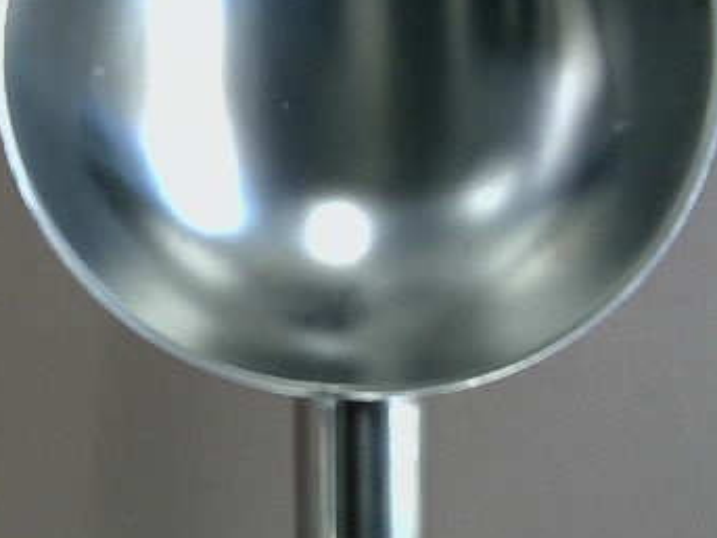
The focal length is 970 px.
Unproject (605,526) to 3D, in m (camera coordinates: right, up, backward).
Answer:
(0.075, -0.078, -0.297)

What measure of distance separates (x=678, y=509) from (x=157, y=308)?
226 millimetres

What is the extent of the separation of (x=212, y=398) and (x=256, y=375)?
0.17 meters

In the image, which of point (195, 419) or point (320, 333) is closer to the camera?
point (320, 333)

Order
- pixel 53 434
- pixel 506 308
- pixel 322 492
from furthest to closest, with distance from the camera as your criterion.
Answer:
1. pixel 53 434
2. pixel 506 308
3. pixel 322 492

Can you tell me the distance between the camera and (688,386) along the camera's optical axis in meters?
0.30

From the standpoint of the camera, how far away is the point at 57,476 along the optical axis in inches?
11.00

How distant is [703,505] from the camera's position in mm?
300

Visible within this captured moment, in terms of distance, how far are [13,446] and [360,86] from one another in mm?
194

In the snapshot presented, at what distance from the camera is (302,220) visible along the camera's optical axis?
5.16 inches

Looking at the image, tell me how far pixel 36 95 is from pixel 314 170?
38 millimetres

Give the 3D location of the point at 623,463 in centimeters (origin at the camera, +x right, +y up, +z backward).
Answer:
(8.0, -5.9, -29.8)

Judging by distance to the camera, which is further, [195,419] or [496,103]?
[195,419]

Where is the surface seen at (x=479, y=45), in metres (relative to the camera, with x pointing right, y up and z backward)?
(0.016, 0.030, -0.135)

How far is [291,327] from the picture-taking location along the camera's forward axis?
0.12 metres

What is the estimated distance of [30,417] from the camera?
0.28 metres

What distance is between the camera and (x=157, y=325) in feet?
0.40

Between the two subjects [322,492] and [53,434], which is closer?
[322,492]

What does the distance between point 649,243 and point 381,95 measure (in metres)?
0.04

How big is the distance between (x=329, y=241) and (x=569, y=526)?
0.20 metres

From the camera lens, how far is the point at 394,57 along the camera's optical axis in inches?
5.24

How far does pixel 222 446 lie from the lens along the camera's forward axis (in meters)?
0.28

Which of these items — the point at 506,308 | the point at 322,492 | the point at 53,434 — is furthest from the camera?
the point at 53,434
